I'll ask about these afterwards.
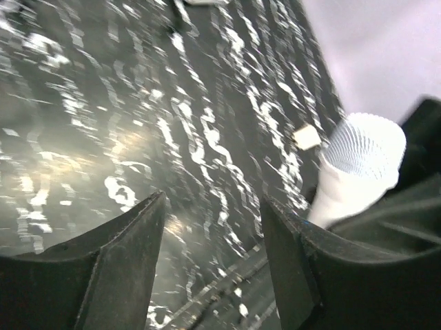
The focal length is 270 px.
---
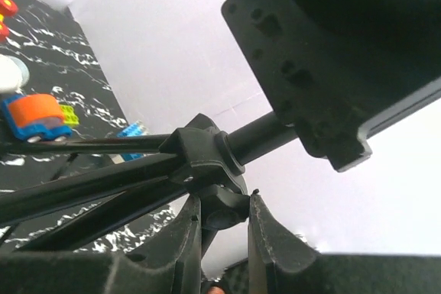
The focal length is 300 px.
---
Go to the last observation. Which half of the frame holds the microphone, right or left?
left
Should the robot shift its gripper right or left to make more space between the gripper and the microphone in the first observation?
left
